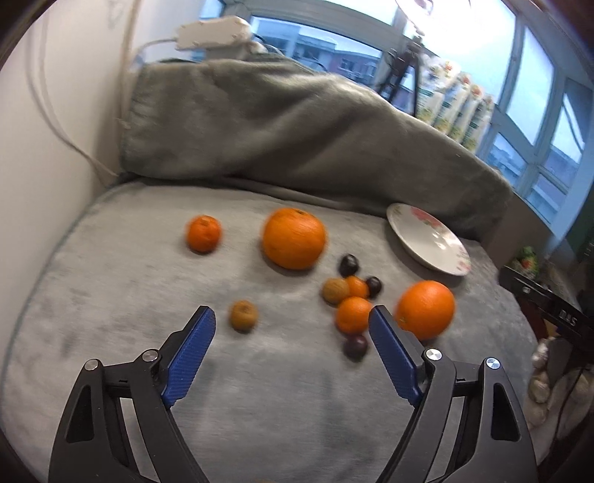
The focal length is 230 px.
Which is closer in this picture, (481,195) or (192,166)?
(192,166)

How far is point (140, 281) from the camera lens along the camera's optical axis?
18.8 centimetres

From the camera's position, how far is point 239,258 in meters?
0.247

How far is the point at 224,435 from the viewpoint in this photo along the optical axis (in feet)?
0.371

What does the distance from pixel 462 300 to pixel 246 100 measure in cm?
43.9

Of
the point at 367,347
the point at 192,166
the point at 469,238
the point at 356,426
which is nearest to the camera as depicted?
the point at 356,426

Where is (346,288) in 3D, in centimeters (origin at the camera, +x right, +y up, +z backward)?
(5.6, -4.2, -22.8)

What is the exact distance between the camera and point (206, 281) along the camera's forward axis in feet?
0.700

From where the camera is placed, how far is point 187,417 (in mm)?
115

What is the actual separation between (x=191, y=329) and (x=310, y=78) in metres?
0.334

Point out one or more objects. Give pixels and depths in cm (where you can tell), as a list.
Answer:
- grey plush cushion [111, 297]: 16.3 cm
- small tangerine [203, 233]: 23.0 cm
- white wall [45, 149]

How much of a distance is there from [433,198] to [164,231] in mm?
466

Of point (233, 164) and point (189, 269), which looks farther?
point (233, 164)

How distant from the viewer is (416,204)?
0.401m

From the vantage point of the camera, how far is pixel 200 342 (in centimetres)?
9.1

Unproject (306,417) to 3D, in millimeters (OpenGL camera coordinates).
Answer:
(10, -129, -138)

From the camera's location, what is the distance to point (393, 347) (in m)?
0.079

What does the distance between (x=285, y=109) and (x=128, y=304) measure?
0.299m
